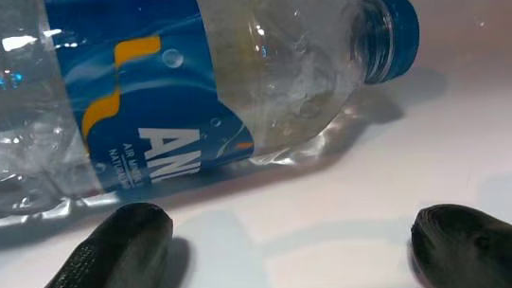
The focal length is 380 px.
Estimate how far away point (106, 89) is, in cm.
9.4
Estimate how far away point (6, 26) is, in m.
0.090
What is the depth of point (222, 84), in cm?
10.4
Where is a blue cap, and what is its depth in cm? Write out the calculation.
Position in the image: (391, 29)
Edges: (358, 41), (419, 35)
Size in the image = sqrt((419 - 358)**2 + (41 - 35)**2) = 61 px
True size ~ 1.9 cm
Depth = focal length * true size / size in the image = 380 * 1.9 / 61 = 11.8 cm
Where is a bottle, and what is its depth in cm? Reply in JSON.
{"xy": [109, 80], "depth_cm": 9.3}
